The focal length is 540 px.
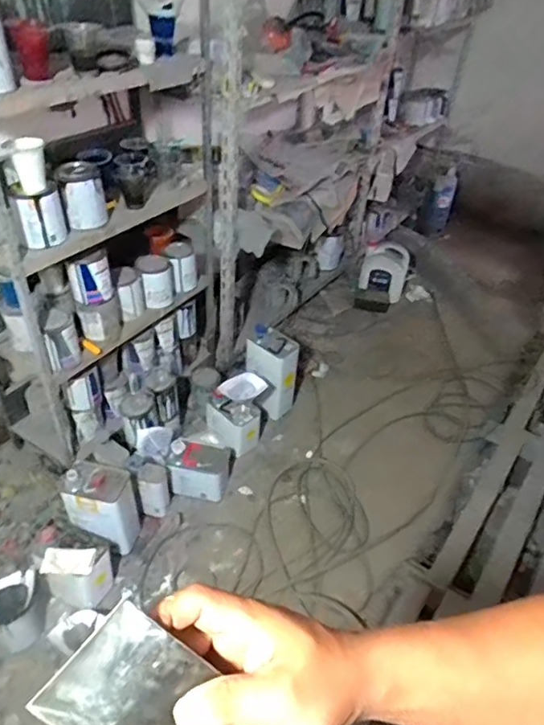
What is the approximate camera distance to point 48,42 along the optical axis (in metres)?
1.12

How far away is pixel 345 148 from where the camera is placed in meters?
2.32

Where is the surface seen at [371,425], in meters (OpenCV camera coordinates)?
(0.379, 0.240, 2.067)

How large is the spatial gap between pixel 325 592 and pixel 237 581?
0.25 meters

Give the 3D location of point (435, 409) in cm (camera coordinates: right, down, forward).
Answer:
(62.4, 18.0, 207.8)

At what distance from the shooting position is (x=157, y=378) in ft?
5.73

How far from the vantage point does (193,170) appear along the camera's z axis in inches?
66.28

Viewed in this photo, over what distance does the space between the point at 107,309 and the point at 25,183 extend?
1.338 feet

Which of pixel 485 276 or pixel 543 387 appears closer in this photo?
pixel 543 387

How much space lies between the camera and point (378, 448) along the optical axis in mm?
2066

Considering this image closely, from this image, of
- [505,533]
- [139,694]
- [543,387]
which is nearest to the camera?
[139,694]

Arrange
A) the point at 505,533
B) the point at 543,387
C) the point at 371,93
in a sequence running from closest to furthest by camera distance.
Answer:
the point at 505,533
the point at 371,93
the point at 543,387

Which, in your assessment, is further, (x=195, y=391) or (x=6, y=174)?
(x=195, y=391)

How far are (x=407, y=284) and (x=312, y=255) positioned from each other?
56.3 cm

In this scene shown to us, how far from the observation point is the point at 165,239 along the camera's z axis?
6.027ft

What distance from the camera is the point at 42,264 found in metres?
1.31

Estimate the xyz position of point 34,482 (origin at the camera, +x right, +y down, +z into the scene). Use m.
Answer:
(-0.748, 0.377, 1.716)

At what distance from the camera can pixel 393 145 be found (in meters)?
2.67

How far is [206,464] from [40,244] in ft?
2.60

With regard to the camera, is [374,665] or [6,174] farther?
[6,174]

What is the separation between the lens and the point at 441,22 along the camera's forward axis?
92.26 inches

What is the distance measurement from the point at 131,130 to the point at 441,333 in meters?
1.56

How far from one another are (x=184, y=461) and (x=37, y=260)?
70.1 cm
